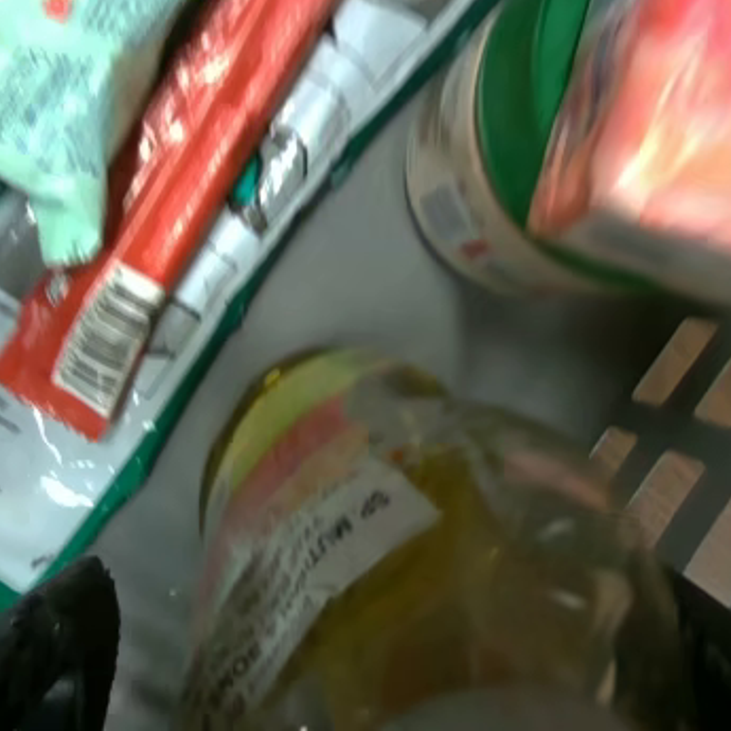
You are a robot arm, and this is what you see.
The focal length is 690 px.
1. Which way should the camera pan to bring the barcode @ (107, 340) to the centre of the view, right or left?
left
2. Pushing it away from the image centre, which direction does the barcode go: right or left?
left
